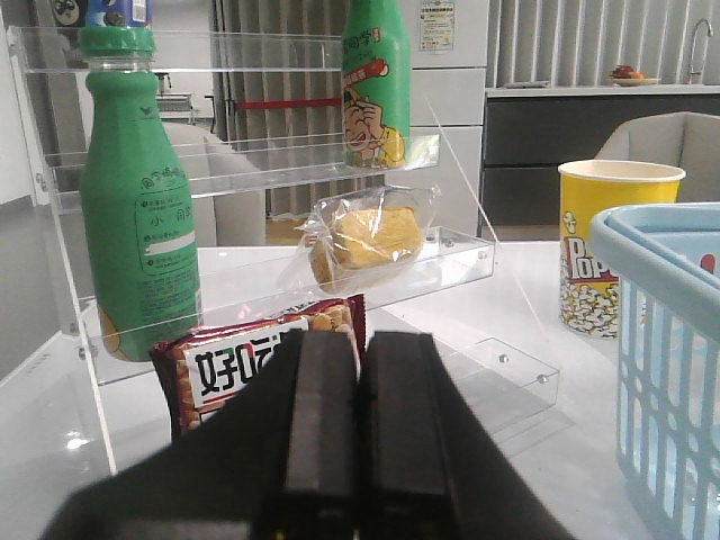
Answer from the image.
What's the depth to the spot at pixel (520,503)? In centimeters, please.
Approximately 7.0 cm.
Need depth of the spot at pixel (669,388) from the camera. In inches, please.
It's roughly 12.0 in from the lens.
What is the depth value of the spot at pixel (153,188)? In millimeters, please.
I'd say 336 mm.
